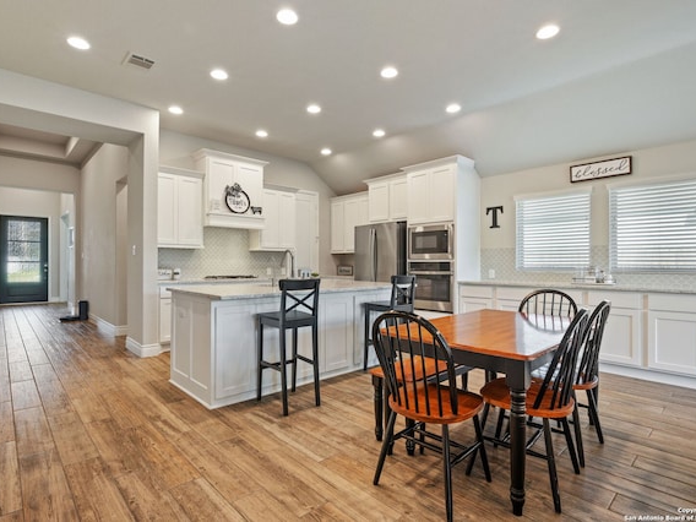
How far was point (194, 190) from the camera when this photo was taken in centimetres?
542

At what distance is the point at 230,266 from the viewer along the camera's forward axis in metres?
6.25

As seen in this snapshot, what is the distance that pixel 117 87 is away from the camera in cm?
403

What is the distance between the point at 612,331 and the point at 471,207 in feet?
7.58

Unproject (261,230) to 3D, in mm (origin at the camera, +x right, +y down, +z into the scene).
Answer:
(-1423, -494, 6292)

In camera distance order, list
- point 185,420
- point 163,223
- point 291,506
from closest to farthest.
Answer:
point 291,506 < point 185,420 < point 163,223

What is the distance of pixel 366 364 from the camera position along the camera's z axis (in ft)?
13.5

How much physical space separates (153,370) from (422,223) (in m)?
3.92

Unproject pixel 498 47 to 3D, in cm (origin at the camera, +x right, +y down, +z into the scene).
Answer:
(125, -180, 328)

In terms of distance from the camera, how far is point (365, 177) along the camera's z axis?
6965 mm

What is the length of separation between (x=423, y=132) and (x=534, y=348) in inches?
163

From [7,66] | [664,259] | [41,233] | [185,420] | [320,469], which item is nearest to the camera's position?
[320,469]

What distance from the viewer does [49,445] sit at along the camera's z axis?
2.40 m

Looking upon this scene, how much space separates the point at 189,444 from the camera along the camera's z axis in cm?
244

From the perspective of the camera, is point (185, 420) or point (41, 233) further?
point (41, 233)

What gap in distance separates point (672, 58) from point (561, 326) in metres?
2.77

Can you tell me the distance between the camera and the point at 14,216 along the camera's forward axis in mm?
9617

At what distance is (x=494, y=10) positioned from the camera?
2.79 meters

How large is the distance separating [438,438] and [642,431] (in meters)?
1.71

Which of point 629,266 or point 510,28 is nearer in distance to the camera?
point 510,28

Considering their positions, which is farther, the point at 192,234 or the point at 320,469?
the point at 192,234

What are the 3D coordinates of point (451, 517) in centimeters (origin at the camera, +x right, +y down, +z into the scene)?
(46, 114, 173)

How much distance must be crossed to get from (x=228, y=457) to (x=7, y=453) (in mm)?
1348
